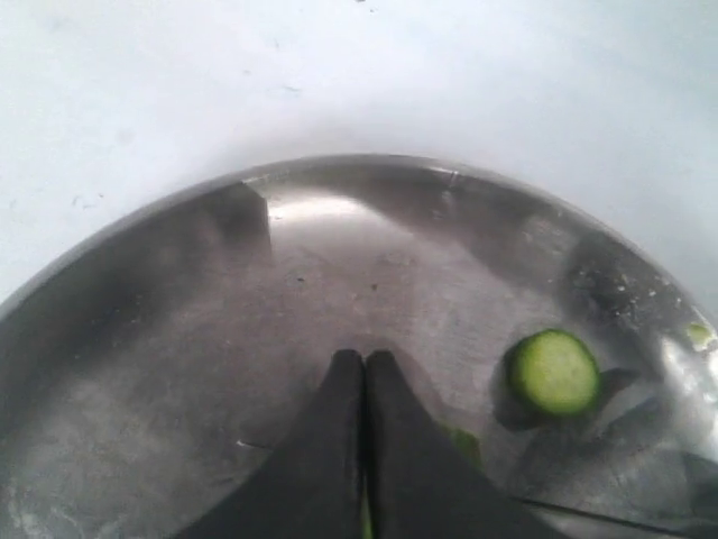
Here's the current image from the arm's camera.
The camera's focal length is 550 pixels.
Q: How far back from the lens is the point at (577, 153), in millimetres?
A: about 205 millimetres
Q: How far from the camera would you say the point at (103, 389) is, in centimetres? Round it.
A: about 14 centimetres
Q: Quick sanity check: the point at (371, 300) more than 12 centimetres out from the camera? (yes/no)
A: yes
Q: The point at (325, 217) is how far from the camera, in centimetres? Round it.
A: about 17 centimetres
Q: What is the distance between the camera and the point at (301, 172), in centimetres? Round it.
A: about 18 centimetres
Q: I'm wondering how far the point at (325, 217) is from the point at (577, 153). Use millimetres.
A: about 100 millimetres
